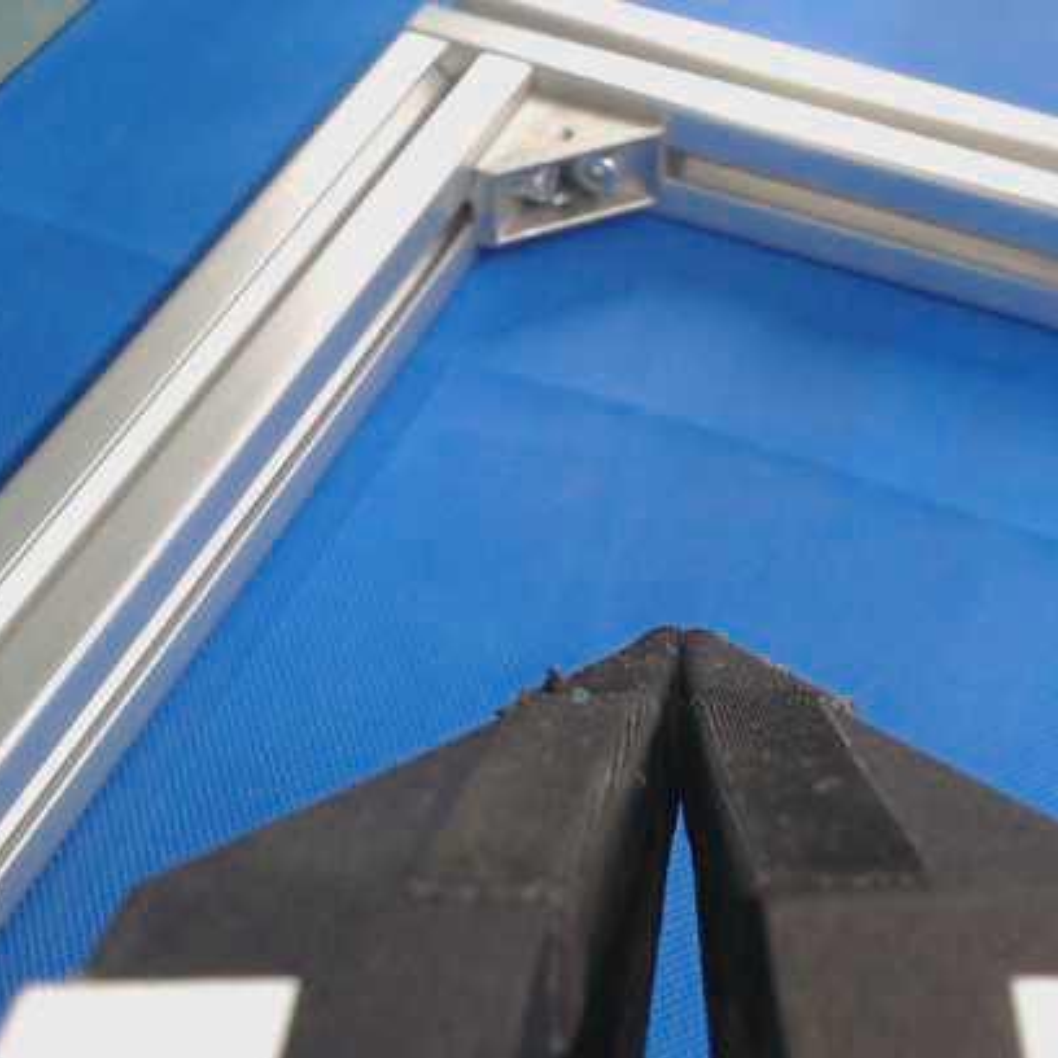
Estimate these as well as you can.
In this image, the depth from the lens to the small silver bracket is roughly 34.4 centimetres.
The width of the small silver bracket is 4.0 centimetres.
